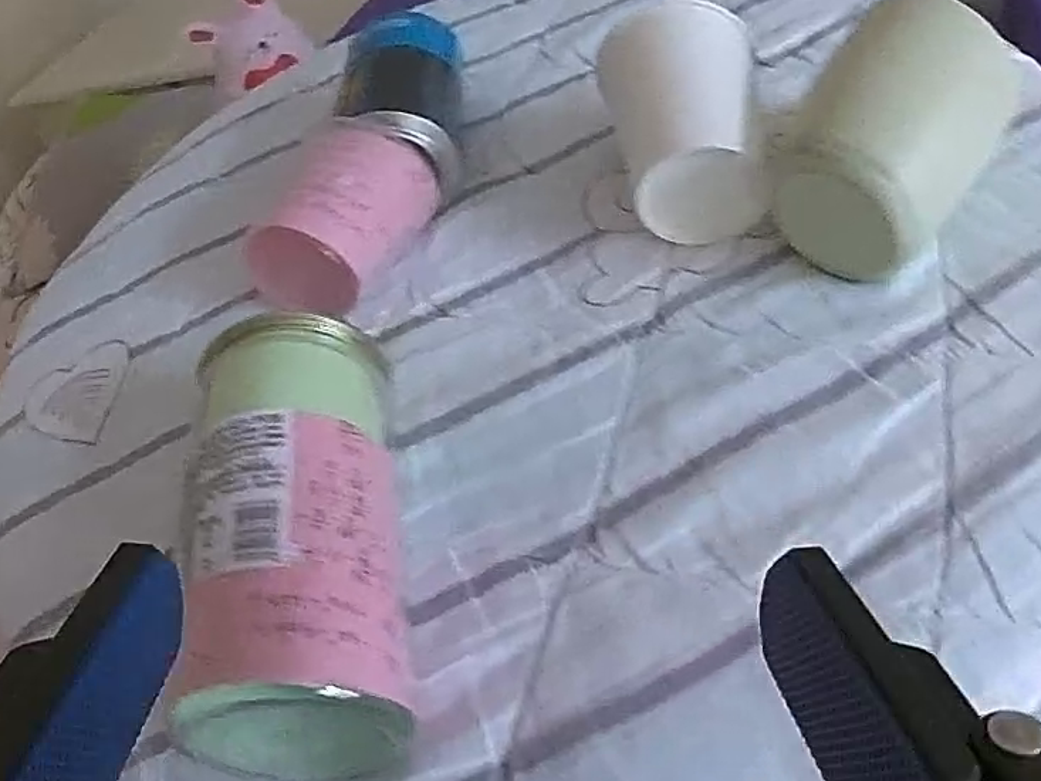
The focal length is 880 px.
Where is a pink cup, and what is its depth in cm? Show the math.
Location: (360, 199)
Edge pixels: (288, 189), (394, 261)
Size in pixels = √((394 - 288)² + (261 - 189)²) = 128 px
Actual size ≈ 5.3 cm
Depth = focal length · actual size / size in pixels = 880 · 5.3 / 128 = 36.4 cm
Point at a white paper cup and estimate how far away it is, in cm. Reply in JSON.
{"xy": [676, 64], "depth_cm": 32.8}
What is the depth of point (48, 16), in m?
1.936
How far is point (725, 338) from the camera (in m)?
0.300
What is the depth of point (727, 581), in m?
0.232
